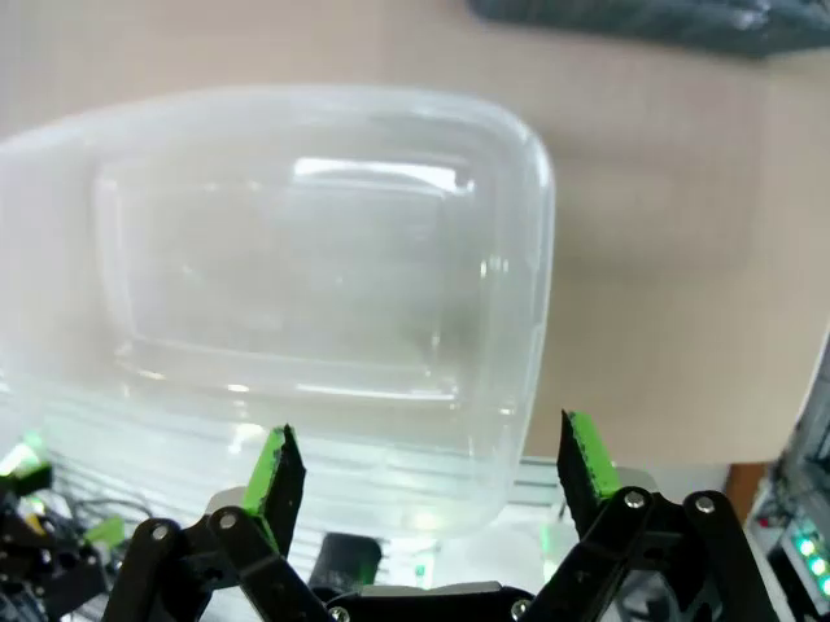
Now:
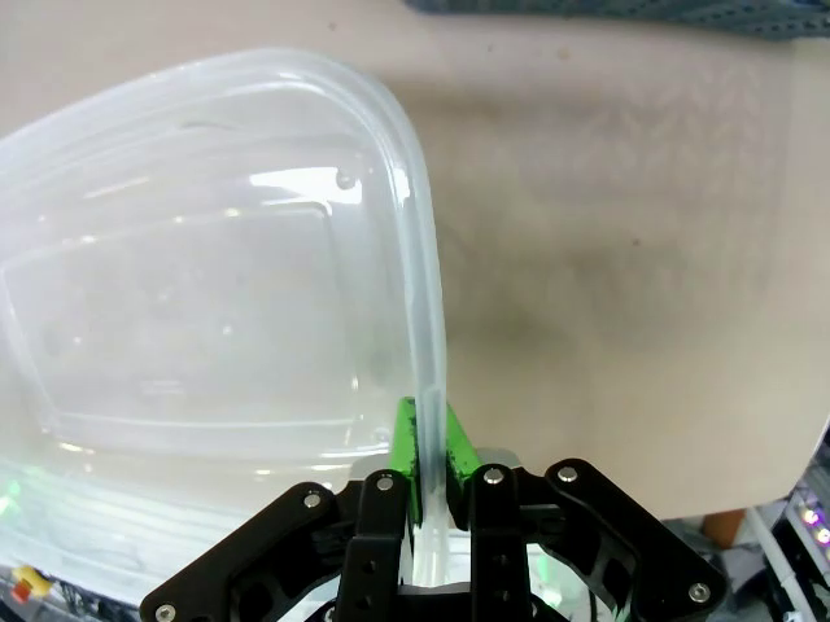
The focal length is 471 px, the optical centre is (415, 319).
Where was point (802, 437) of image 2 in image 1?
[786, 398]
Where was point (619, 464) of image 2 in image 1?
[623, 399]
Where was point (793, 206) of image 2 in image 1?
[767, 187]
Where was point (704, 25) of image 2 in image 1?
[694, 42]
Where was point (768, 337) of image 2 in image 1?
[749, 296]
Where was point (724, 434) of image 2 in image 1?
[714, 382]
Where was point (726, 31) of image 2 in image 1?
[712, 48]
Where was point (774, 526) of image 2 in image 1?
[770, 553]
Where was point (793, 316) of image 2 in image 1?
[770, 280]
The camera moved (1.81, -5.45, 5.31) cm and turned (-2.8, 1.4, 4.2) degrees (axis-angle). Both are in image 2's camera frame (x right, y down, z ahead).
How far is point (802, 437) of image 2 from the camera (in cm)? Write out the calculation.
Match in image 1: (786, 398)
Lens distortion: too large to triangulate
Depth ≈ 23.6 cm
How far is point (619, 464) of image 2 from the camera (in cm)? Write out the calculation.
Match in image 1: (623, 399)
Lens distortion: too large to triangulate
Depth ≈ 24.6 cm
